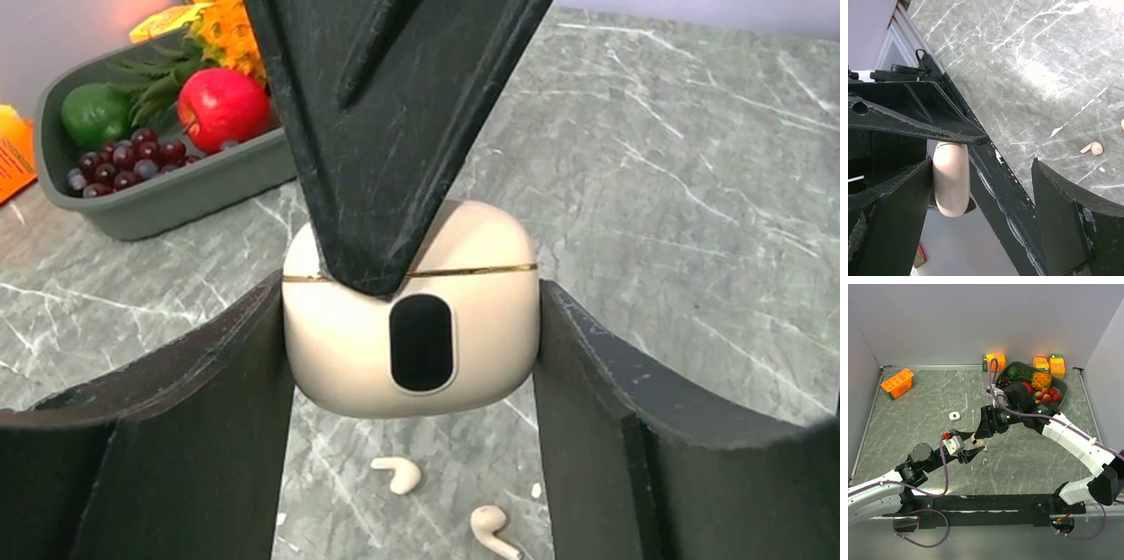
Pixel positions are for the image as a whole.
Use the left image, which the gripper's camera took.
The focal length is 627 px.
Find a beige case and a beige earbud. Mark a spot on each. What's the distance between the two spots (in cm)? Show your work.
Beige case: at (475, 269), depth ≈ 12.3 cm
Beige earbud: at (401, 473), depth ≈ 34.2 cm
Difference in the image plane ≈ 13.4 cm
Depth difference = 34.2 - 12.3 = 21.9 cm
Total distance = √(difference in the image plane² + depth difference²) = √(13.4² + 21.9²) = 25.7 cm
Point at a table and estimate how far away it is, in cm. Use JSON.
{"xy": [705, 200], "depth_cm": 47.1}
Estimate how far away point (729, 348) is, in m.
0.381
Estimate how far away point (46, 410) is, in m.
0.071
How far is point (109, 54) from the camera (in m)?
0.632
